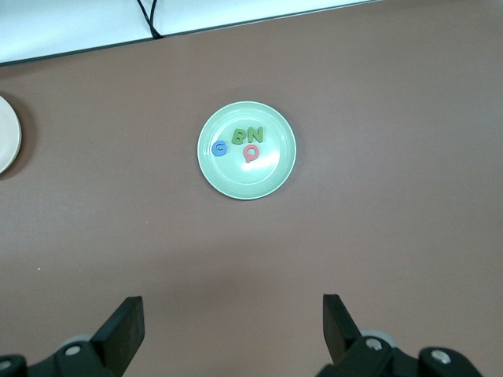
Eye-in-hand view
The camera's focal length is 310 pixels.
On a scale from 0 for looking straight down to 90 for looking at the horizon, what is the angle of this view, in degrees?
3 degrees.
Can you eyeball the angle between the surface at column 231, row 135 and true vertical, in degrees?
89 degrees.
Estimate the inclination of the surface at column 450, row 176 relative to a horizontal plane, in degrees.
0 degrees.
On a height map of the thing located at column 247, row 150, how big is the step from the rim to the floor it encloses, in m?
0.014 metres.
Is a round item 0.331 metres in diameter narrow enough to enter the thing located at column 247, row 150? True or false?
False.
